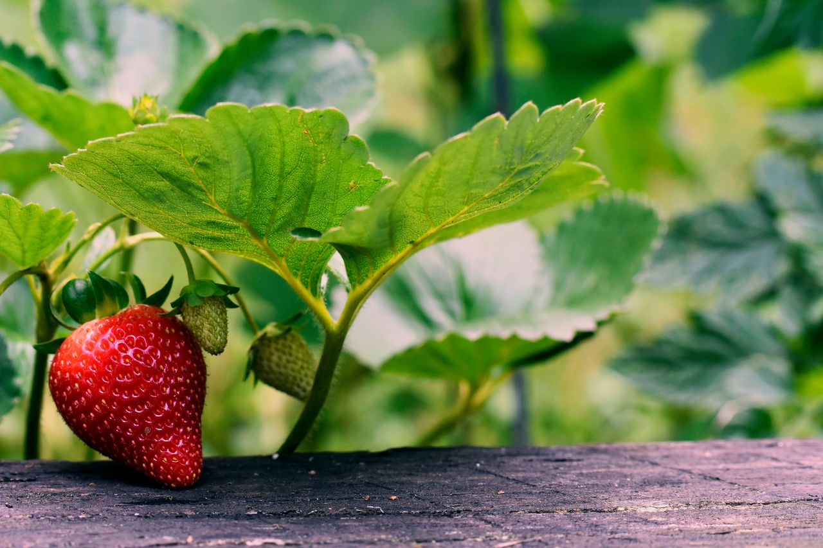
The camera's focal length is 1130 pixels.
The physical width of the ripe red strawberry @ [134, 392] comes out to 3.0 cm.
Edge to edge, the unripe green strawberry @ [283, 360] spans 1.3 cm.
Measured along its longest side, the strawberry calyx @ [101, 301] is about 3.2 cm.
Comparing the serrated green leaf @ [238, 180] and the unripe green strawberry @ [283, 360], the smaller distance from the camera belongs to the serrated green leaf.
